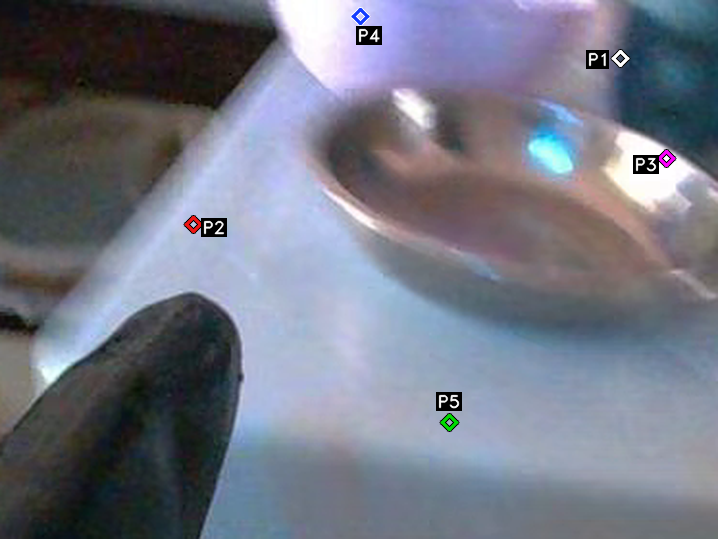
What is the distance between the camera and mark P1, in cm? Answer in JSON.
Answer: {"value_cm": 33.6}
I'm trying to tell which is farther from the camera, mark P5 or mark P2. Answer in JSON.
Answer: {"value": "mark P2"}
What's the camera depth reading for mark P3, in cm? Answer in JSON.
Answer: {"value_cm": 26.0}
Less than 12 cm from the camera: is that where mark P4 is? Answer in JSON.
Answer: {"value": false}
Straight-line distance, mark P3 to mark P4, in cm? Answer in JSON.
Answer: {"value_cm": 12.0}
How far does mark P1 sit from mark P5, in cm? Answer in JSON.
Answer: {"value_cm": 22.9}
